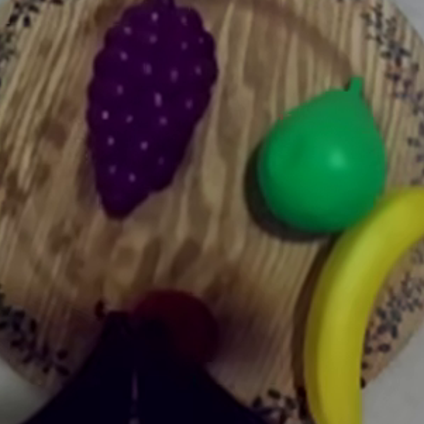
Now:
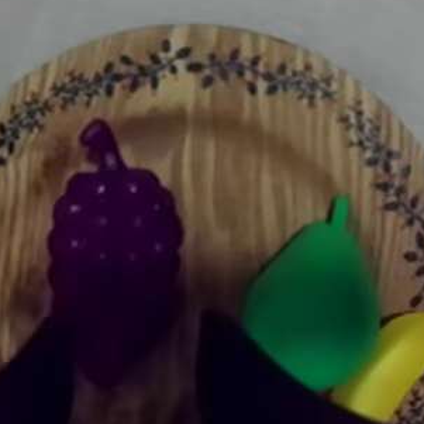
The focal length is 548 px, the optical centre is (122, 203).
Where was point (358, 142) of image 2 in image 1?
[376, 37]
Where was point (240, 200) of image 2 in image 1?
[267, 67]
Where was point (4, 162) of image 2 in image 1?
[62, 3]
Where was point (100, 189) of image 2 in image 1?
[154, 16]
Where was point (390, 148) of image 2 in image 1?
[403, 47]
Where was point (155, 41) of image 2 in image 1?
out of view
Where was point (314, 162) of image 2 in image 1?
[337, 46]
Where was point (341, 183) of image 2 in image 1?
[358, 68]
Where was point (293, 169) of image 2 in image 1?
[318, 49]
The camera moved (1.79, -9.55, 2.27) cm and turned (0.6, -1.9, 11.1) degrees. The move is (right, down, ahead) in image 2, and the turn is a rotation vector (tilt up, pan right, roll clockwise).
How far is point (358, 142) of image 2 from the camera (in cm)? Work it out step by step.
Match in image 1: (376, 37)
Lens distortion: too large to triangulate
Depth ~ 27.1 cm
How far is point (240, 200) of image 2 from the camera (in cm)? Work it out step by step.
Match in image 1: (267, 67)
Lens distortion: too large to triangulate
Depth ~ 29.6 cm
